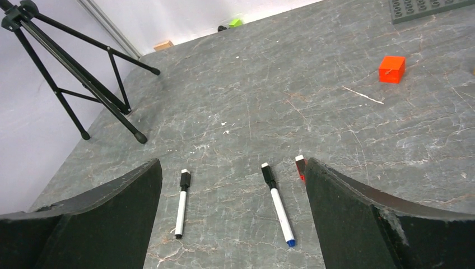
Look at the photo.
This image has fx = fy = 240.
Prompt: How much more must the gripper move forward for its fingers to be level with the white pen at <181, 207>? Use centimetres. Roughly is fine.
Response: roughly 7 centimetres

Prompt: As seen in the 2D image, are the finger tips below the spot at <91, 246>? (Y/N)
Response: N

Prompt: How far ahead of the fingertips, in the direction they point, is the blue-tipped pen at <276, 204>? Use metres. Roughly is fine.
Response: roughly 0.04 metres

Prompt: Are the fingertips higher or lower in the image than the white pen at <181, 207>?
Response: higher

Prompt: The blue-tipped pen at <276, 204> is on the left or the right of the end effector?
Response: right

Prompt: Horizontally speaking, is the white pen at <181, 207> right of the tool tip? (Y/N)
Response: N

